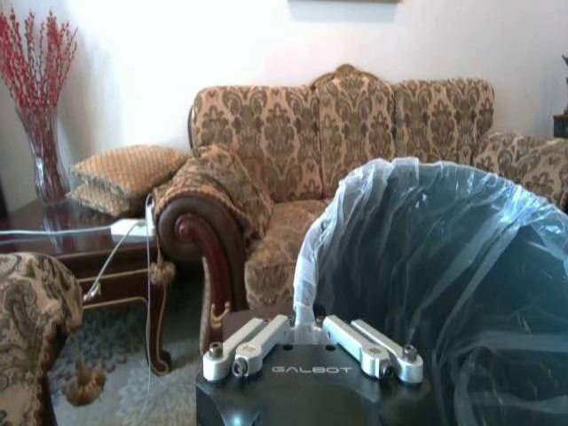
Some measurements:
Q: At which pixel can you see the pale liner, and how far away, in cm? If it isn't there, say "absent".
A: 443,267, 26 centimetres
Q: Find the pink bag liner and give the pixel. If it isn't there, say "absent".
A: absent
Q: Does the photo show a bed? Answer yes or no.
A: no
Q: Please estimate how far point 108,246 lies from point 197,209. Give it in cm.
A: 38 centimetres
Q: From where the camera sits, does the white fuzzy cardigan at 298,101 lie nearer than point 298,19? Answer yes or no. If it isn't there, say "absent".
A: absent
